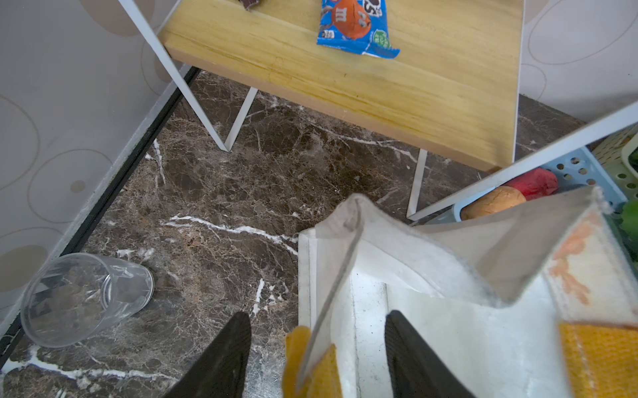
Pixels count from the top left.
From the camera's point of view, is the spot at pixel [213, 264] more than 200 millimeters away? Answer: yes
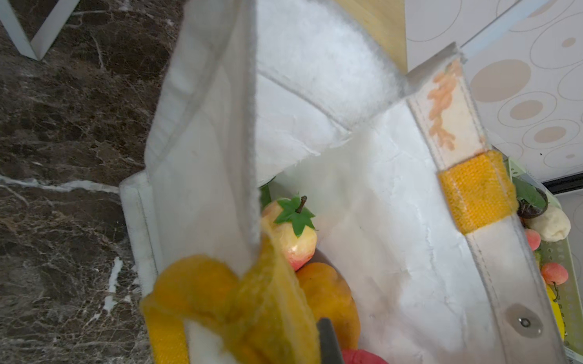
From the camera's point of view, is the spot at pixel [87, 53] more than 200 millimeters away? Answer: yes
